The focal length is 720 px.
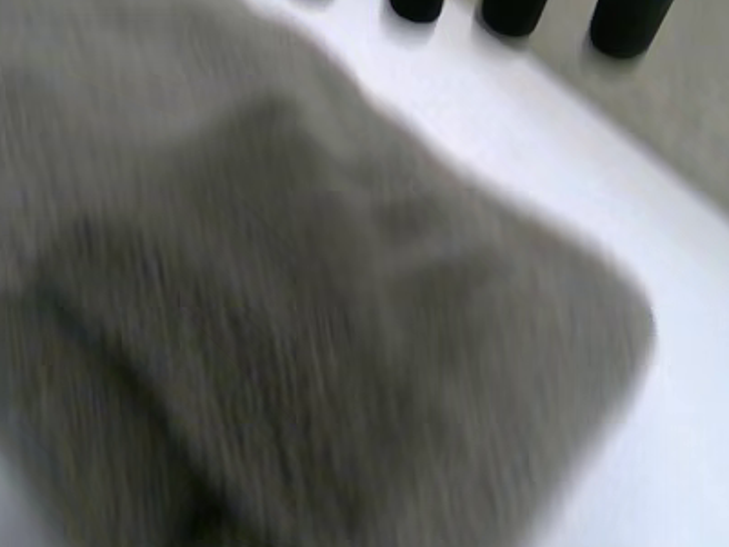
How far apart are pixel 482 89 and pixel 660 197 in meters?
0.183

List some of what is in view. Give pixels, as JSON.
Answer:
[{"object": "towel", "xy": [299, 387]}]

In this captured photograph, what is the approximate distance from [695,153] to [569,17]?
0.524 feet

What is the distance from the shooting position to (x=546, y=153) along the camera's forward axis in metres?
0.510

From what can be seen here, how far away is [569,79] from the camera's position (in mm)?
658

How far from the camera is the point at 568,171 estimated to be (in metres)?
0.507

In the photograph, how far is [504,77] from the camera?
2.070 feet

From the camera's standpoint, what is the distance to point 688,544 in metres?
0.245

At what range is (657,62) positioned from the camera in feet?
2.022

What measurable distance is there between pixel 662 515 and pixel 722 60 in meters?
0.459

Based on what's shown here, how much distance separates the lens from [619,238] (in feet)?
1.477

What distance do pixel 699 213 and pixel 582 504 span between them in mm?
457

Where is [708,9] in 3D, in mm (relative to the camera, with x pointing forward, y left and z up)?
(590, -269, 208)

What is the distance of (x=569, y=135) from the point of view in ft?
1.963

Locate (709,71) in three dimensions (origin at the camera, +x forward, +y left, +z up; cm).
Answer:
(59.7, -27.3, 16.1)
